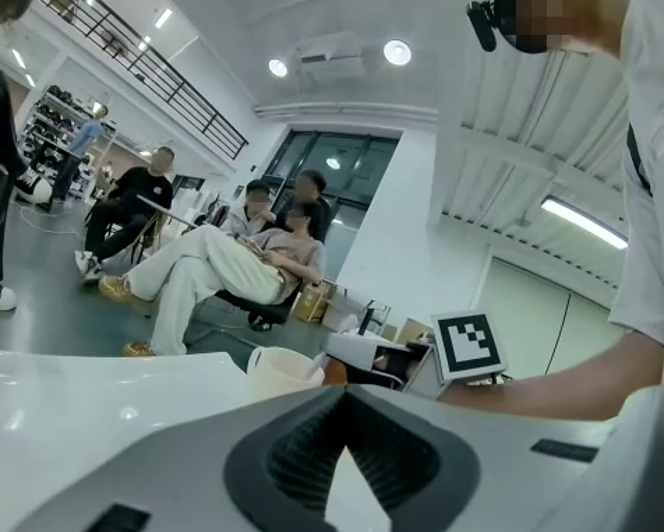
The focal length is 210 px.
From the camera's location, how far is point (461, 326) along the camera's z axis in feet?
0.532

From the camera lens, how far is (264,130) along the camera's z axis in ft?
18.632

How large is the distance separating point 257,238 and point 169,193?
1116 mm

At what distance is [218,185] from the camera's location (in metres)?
5.702

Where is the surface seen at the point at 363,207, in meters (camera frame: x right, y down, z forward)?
(0.657, -1.248, 4.342)

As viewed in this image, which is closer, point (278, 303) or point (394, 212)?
point (278, 303)

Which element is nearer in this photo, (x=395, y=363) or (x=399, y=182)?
(x=395, y=363)

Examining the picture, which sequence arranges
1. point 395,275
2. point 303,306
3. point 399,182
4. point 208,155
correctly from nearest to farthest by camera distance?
point 303,306 → point 395,275 → point 399,182 → point 208,155

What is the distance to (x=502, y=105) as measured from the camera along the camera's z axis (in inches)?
47.04

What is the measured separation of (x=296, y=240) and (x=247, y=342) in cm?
86.5

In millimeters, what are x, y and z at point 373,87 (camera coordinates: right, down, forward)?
(884, -4090, 3944)

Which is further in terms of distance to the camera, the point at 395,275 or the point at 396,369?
the point at 395,275

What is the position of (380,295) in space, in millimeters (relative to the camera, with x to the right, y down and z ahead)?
(816, 497, 3478)

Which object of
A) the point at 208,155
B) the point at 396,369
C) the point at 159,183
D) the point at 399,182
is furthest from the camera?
the point at 208,155

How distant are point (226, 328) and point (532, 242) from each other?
14.192 feet

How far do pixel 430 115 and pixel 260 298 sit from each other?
4.661 meters

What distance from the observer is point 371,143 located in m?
4.747

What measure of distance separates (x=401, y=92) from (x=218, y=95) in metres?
4.509

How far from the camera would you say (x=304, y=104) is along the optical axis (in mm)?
4697

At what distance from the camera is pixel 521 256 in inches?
110.02

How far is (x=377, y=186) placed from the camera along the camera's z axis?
14.392ft

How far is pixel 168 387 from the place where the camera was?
0.211 m

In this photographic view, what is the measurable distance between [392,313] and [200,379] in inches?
132.66
